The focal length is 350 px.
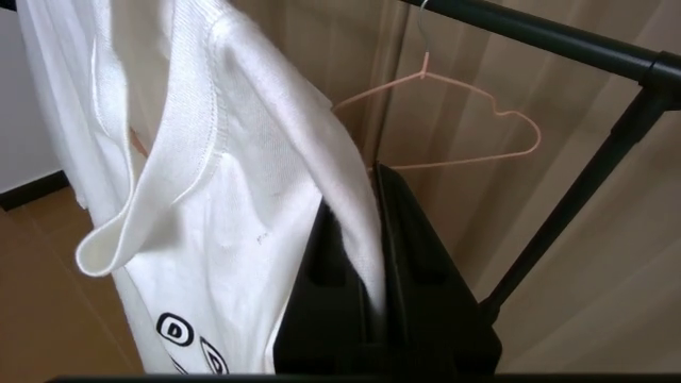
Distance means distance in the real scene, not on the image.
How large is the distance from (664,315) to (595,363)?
9.50 inches

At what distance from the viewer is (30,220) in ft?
4.244

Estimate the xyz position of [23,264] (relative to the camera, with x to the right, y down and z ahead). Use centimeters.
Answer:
(-107.9, 25.4, 116.2)

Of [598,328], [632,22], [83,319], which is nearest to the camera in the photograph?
[632,22]

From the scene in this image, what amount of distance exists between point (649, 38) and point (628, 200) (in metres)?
0.278

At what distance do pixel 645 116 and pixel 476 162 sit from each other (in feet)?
1.755

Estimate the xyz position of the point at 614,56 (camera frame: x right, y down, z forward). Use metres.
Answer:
(0.221, -0.107, 0.272)

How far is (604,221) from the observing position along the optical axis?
665 millimetres

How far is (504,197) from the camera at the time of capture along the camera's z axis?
31.31 inches

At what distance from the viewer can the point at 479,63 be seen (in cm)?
68.3

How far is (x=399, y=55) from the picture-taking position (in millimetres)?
787

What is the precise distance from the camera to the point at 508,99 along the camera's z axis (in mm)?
682

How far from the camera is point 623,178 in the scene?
23.98 inches

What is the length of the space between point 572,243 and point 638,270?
0.117m

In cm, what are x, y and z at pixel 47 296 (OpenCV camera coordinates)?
(-94.1, 34.3, 109.6)

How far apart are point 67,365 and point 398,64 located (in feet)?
4.003

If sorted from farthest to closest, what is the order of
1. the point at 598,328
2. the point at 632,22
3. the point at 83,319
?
the point at 83,319 → the point at 598,328 → the point at 632,22

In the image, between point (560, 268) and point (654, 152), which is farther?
point (560, 268)

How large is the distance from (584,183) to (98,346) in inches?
49.81

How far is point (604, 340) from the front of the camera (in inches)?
30.38

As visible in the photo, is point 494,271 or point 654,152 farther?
point 494,271

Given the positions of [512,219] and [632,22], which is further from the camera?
[512,219]

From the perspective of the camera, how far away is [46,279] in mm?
1136
